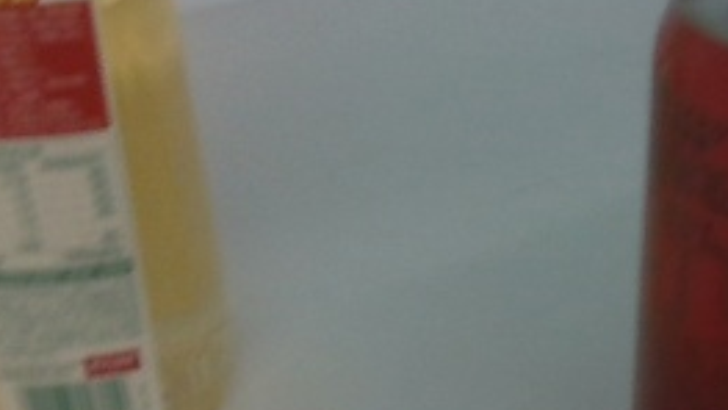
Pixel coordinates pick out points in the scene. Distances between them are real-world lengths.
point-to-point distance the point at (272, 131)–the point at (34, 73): 0.222m
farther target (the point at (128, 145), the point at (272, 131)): the point at (272, 131)
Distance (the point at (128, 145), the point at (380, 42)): 0.282m
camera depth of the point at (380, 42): 0.555m
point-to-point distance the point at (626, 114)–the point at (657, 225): 0.311m
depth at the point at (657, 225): 0.185m
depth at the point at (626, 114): 0.488m
